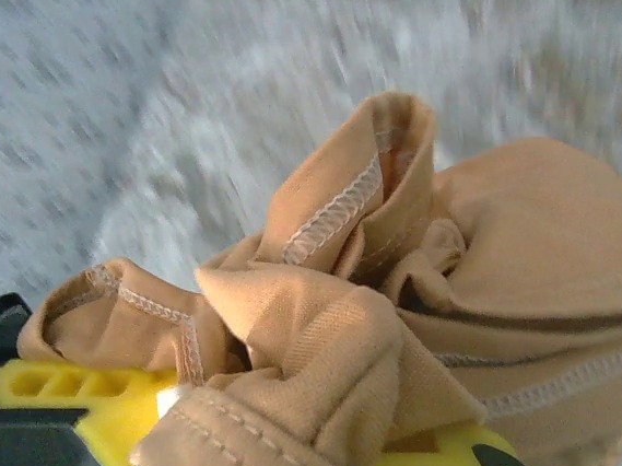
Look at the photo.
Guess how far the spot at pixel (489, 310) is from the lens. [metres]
0.097 metres
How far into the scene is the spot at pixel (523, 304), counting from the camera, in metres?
0.100 metres
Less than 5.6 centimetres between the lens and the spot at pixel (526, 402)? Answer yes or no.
no
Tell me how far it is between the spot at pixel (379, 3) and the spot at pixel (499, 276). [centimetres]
32.1 centimetres
